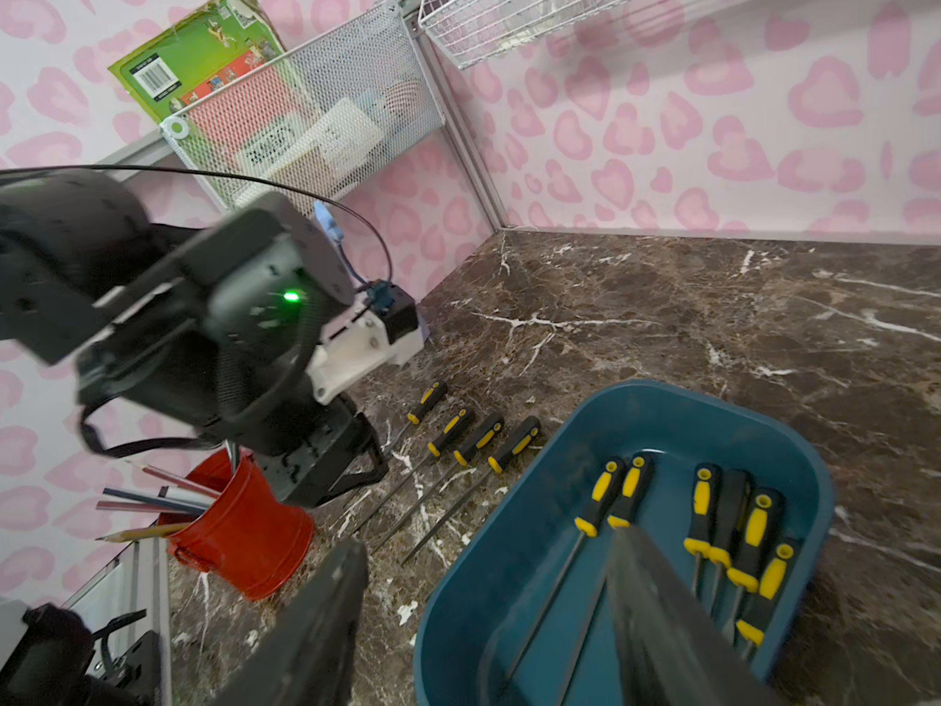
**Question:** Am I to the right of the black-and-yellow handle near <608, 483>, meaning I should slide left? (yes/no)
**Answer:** no

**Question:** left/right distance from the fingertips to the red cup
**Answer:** left 22.4 cm

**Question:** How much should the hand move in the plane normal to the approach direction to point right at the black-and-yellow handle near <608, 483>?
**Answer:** right 9.8 cm; down 17.6 cm

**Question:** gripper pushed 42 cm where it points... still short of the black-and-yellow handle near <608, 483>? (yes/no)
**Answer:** no

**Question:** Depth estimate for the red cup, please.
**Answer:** about 42.5 cm

